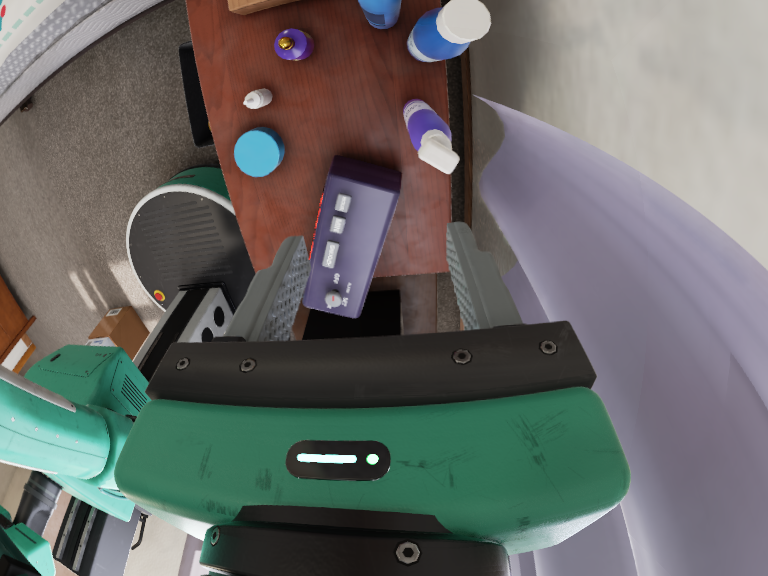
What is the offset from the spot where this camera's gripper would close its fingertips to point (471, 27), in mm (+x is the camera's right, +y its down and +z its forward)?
(55, -132, -12)

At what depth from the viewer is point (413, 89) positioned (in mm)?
385

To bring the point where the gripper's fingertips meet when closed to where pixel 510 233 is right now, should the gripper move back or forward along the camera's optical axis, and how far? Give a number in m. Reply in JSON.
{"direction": "forward", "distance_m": 0.136}

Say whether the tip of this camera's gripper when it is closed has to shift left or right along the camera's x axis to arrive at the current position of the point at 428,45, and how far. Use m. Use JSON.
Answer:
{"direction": "right", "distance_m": 0.039}

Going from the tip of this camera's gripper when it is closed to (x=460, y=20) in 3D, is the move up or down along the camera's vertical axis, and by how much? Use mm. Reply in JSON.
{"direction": "up", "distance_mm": 135}

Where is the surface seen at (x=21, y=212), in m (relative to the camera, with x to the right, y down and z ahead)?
(-2.032, -0.423, 1.057)

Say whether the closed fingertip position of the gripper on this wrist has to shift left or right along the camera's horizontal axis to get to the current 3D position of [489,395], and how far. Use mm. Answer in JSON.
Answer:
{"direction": "right", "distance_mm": 25}

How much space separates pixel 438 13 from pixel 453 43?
25mm

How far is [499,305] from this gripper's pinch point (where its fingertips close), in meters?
0.078

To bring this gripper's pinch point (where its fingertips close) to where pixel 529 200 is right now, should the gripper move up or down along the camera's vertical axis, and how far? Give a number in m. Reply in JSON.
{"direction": "up", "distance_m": 0.058}

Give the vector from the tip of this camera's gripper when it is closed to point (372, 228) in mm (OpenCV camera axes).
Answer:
(-10, -53, 249)

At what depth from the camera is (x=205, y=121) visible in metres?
0.736

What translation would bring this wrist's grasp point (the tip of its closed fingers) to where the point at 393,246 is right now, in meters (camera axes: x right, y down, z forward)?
(0.019, -0.045, 0.367)

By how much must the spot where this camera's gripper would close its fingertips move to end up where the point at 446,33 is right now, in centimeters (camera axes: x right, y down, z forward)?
(4.2, -13.4, -0.2)

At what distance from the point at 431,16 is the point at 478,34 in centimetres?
6.1

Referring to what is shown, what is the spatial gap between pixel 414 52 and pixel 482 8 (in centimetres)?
18.0

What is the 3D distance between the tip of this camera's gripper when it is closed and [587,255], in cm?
14.1

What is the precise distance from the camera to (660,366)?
0.390ft

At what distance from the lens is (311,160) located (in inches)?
17.58

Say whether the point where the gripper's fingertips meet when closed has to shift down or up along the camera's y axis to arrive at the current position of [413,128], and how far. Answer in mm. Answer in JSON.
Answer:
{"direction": "up", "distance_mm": 109}
